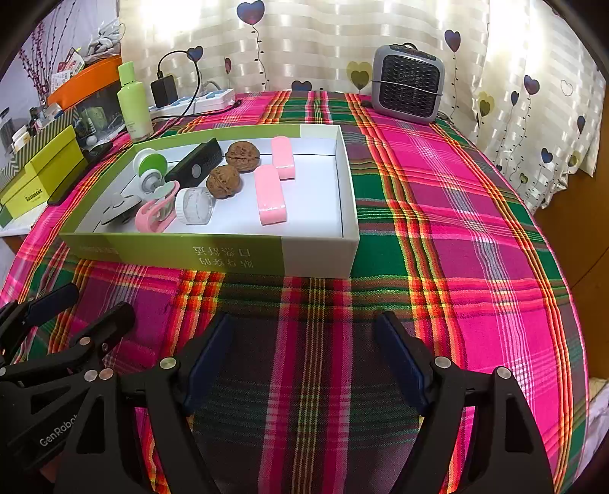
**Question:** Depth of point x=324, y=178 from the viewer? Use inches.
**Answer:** 7.7 inches.

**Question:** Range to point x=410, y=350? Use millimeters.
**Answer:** 77 millimeters.

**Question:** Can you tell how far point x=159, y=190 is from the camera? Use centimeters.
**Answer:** 15.8 centimeters.

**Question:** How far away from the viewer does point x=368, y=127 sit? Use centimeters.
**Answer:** 28.2 centimeters.

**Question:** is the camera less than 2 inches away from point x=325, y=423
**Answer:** No.

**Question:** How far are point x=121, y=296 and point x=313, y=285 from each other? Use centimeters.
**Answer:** 13.4 centimeters.

